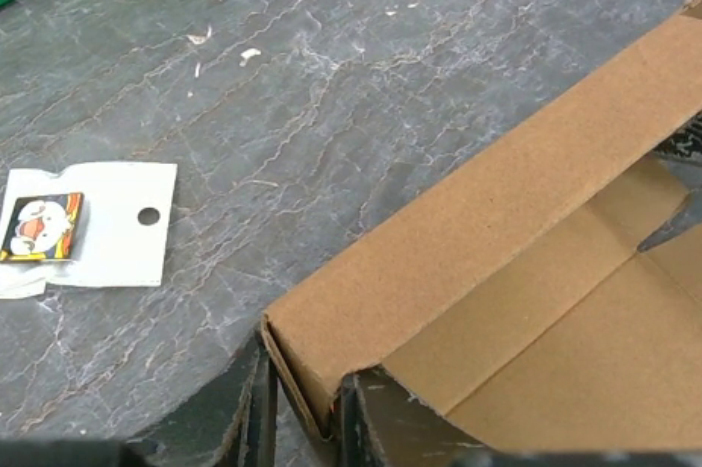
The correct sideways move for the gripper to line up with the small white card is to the left.
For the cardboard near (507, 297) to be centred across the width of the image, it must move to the left.
